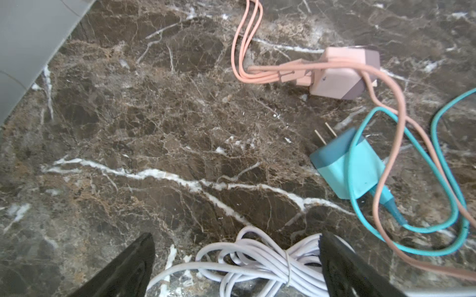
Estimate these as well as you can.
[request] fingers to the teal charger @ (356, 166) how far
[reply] The teal charger @ (356, 166) sits 11.5cm from the gripper's fingertips.
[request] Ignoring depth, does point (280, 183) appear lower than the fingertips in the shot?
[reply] No.
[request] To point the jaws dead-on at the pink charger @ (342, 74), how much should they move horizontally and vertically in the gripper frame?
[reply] Aligning the claw with the pink charger @ (342, 74) in gripper coordinates takes 9.7cm to the right and 7.6cm up.
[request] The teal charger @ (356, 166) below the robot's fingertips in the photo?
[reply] No.
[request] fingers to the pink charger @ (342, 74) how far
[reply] The pink charger @ (342, 74) sits 15.6cm from the gripper's fingertips.
